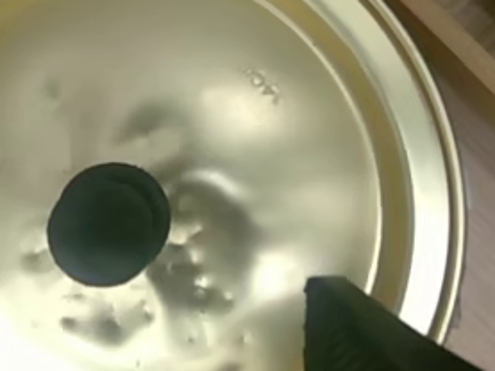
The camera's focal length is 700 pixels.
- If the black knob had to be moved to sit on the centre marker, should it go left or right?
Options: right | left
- right
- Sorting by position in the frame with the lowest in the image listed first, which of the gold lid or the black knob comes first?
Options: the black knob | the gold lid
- the black knob
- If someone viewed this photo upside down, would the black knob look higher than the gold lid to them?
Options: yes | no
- yes
